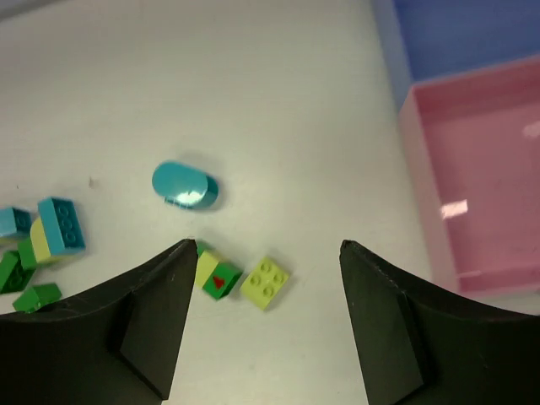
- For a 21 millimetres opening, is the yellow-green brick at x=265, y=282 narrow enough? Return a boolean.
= false
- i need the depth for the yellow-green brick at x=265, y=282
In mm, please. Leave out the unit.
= 316
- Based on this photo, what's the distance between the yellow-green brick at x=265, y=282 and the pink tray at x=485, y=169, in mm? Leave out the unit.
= 230
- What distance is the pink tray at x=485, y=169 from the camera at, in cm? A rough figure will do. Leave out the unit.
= 30
